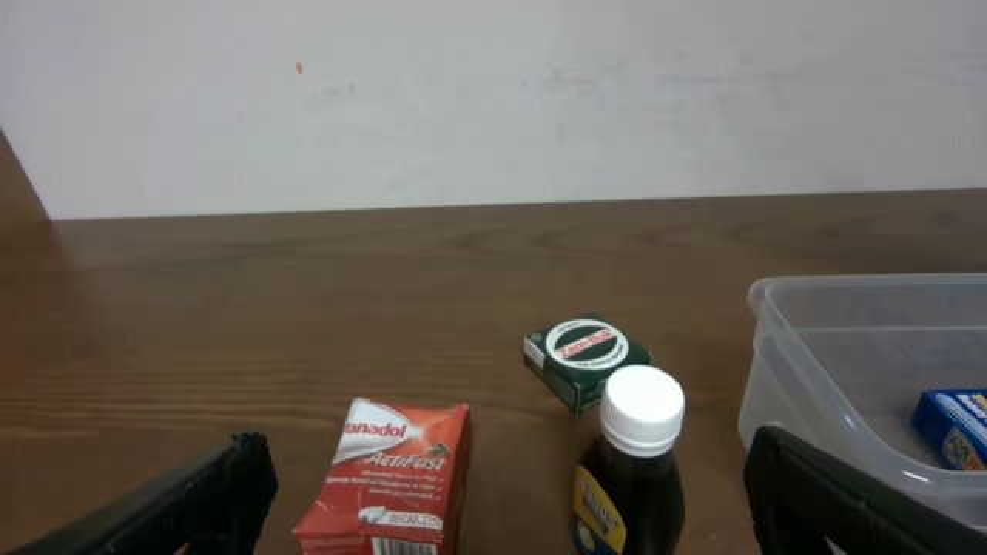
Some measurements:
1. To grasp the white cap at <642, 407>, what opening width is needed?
roughly 2.8 cm
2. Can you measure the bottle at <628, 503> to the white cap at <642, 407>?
roughly 4.5 cm
